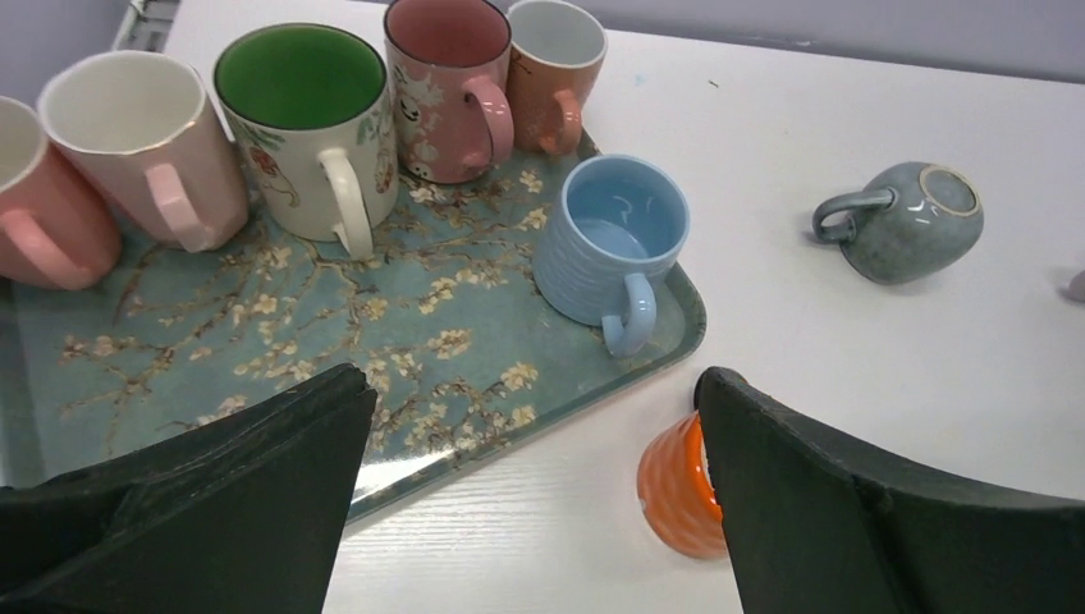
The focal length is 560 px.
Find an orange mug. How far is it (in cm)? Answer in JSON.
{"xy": [683, 512], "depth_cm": 32.2}
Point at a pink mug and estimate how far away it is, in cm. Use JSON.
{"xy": [58, 227], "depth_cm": 31.5}
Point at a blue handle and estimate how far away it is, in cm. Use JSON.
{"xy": [627, 335], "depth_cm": 36.3}
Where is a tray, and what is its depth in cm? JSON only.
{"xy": [145, 354], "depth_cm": 35.3}
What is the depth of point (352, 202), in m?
0.327
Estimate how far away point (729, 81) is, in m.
0.595
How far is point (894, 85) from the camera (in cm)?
64.8
